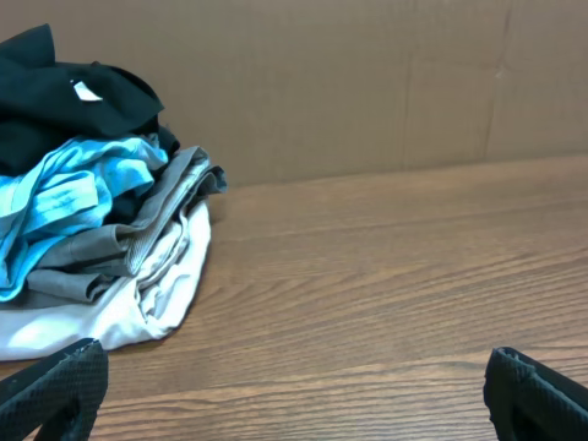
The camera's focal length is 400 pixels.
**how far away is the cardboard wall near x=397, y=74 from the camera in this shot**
From the viewpoint of this photo, the cardboard wall near x=397, y=74 is 576 millimeters away.

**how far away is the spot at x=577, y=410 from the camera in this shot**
From the viewpoint of this photo, the spot at x=577, y=410 is 65 millimeters away.

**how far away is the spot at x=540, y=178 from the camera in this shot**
From the viewpoint of this photo, the spot at x=540, y=178 is 588 millimeters away.

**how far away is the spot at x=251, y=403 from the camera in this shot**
From the viewpoint of this photo, the spot at x=251, y=403 is 285 millimeters away.

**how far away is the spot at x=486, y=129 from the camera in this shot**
From the viewpoint of this photo, the spot at x=486, y=129 is 635 millimeters away.

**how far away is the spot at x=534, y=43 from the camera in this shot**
From the viewpoint of this photo, the spot at x=534, y=43 is 581 millimeters away.

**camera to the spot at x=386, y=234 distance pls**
The depth of the spot at x=386, y=234 is 474 millimeters.

